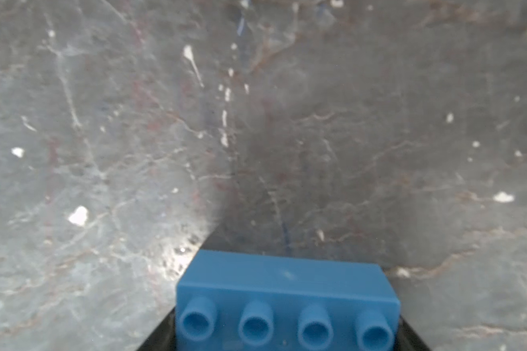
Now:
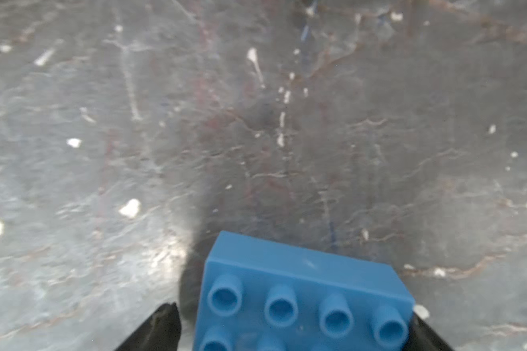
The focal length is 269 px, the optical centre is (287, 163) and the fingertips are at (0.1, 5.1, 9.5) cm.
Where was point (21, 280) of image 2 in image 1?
out of view
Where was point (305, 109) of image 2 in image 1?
[248, 107]
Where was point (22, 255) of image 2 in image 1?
out of view
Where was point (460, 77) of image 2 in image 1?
[410, 64]
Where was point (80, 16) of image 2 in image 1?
[12, 23]
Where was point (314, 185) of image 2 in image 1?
[263, 185]
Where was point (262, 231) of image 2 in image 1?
[213, 235]
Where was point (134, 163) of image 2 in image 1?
[78, 170]
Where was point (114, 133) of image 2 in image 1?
[56, 140]
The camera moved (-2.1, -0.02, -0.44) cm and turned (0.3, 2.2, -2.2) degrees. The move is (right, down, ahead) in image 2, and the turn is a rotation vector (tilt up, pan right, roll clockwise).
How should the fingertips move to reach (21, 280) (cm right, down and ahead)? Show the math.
In image 1: out of view, so can't triangulate
Depth by eye ~ 9.8 cm
Right of the camera ~ -9.7 cm
Down from the camera ~ 4.0 cm
Offset = (right, down, depth) - fingertips = (-9.7, 4.0, 9.8) - (0.1, 5.1, 9.5) = (-9.8, -1.1, 0.3) cm
If I closed now, would that point be between the fingertips? no
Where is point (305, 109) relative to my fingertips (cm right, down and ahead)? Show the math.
In image 1: (248, 107)
Lens distortion: small
With the camera's turn undone = (248, 107) rotated by (-0.3, -2.2, 2.2) degrees = (240, 106)
Disparity in x = 240 - 305 = -65 px
Pixels from centre = 240 - 287 = -47 px
Depth = (focal length * move right - pixels from centre * move ahead) / disparity = (269 * (-2.1) - (-47) * (-0.44)) / (-65) = (-564.9 - 20.68) / (-65) = -585.58 / (-65) = 9.0 cm
Right of the camera = (x - centre x) * depth / focal length = (305 - 287) * 9.0 / 269 = 0.6 cm
Down from the camera = (y - centre y) * depth / focal length = (109 - 163) * 9.0 / 269 = -1.8 cm
Offset = (right, down, depth) - fingertips = (0.6, -1.8, 9.0) - (0.1, 5.1, 9.5) = (0.5, -6.9, -0.5) cm
If I closed now, would that point be between the fingertips? no
